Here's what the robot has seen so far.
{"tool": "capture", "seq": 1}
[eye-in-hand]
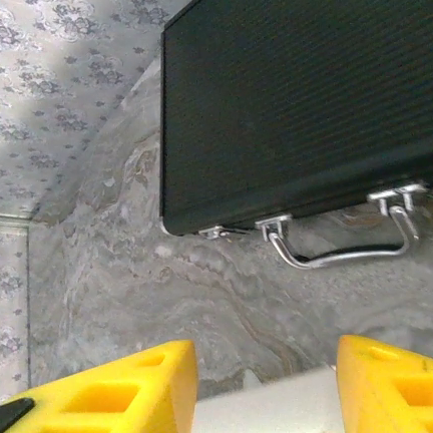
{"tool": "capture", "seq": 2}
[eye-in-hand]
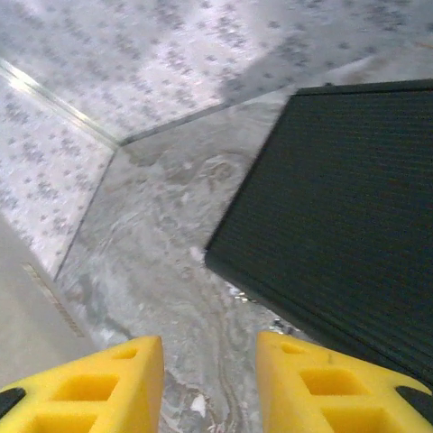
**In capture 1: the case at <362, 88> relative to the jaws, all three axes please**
Approximately 5.3 centimeters to the right, 4.1 centimeters up and 14.6 centimeters forward.

